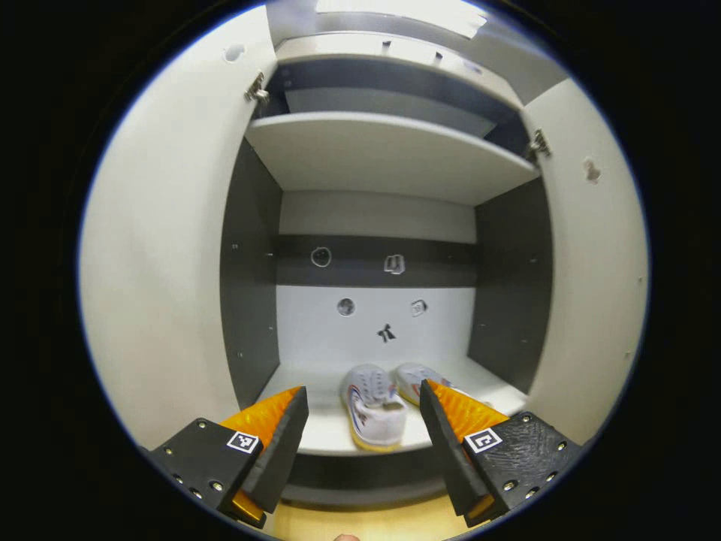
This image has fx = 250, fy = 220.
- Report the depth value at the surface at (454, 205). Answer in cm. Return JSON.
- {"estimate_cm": 55.2}
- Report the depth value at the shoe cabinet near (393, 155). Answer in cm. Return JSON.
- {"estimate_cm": 32.9}
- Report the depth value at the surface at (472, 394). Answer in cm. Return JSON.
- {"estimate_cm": 36.5}
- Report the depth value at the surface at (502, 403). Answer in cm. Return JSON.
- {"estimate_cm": 31.7}
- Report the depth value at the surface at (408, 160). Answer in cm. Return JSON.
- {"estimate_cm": 34.4}
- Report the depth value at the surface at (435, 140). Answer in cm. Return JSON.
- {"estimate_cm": 27.6}
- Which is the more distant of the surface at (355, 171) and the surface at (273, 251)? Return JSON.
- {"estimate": "surface at (273, 251)"}
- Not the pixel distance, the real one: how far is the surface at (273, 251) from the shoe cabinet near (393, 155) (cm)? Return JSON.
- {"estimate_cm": 30.3}
